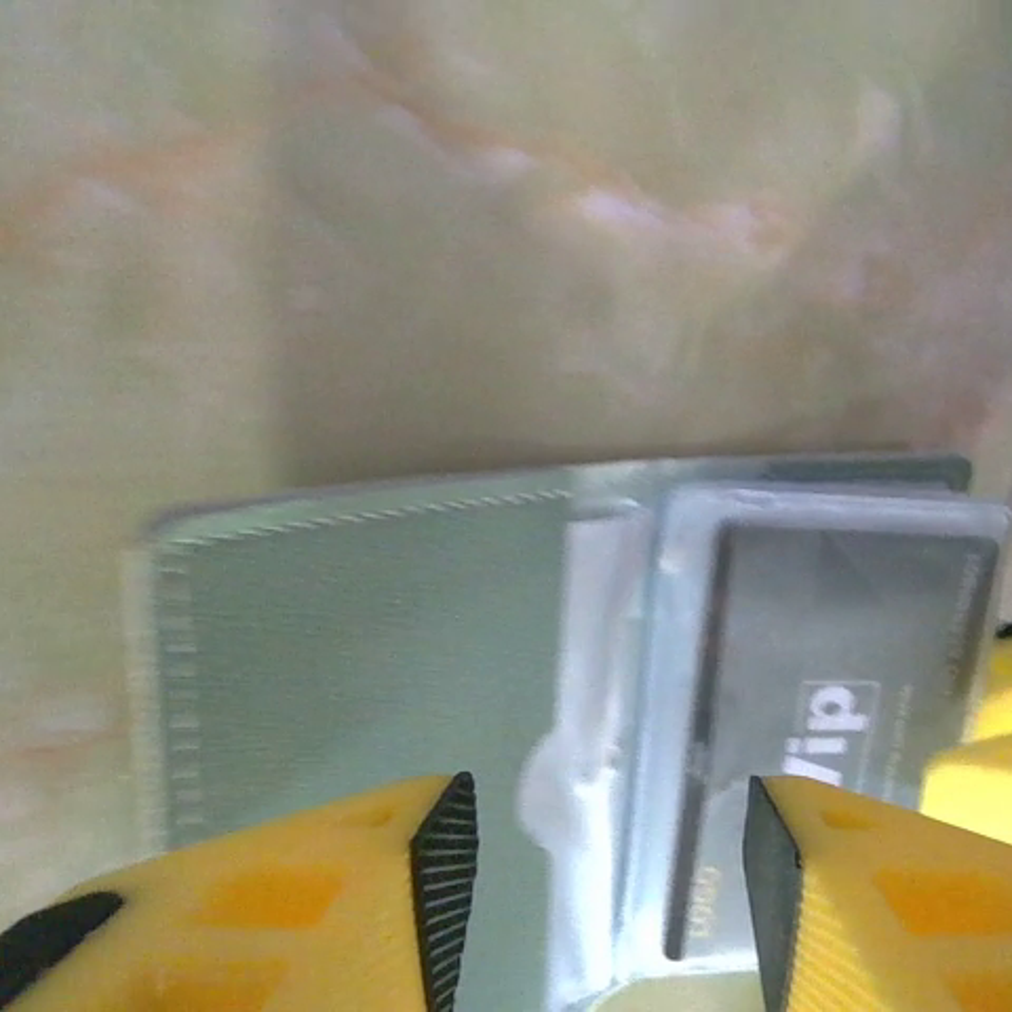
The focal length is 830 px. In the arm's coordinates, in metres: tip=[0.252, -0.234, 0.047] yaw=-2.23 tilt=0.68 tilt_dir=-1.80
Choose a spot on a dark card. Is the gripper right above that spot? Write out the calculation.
Dark card: at (852, 654)
Where the gripper would land: (470, 659)
Offset right in the image ≈ 0.068 m
Offset up in the image ≈ -0.011 m
Image right, in the arm's axes = (cos(yaw), sin(yaw)) = (cos(-2.23), sin(-2.23)) = (-0.612, -0.790)
Image up, in the arm's axes = (-sin(yaw), cos(yaw)) = (0.790, -0.612)
Move = offset right * image right + offset up * image up = 0.068 * (-0.612, -0.790) + (-0.011) * (0.790, -0.612) = (-0.050, -0.047) m
Target = tip + move = (0.252, -0.234) + (-0.050, -0.047) = (0.202, -0.281) m
Distance to move = sqrt((-0.050)^2 + (-0.047)^2) = 0.069 m
Lined up (within 0.02 m)? 0.069 >= 0.02, so no
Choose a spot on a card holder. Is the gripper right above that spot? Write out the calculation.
Card holder: at (346, 654)
Where the gripper would land: (470, 659)
Offset right in the image ≈ -0.019 m
Offset up in the image ≈ 0.005 m
Image right, in the arm's axes = (cos(yaw), sin(yaw)) = (cos(-2.23), sin(-2.23)) = (-0.612, -0.790)
Image up, in the arm's axes = (-sin(yaw), cos(yaw)) = (0.790, -0.612)
Move = offset right * image right + offset up * image up = -0.019 * (-0.612, -0.790) + 0.005 * (0.790, -0.612) = (0.016, 0.012) m
Target = tip + move = (0.252, -0.234) + (0.016, 0.012) = (0.268, -0.222) m
Distance to move = sqrt(0.016^2 + 0.012^2) = 0.02000 m
Lined up (within 0.02 m)? 0.02000 >= 0.02, so no
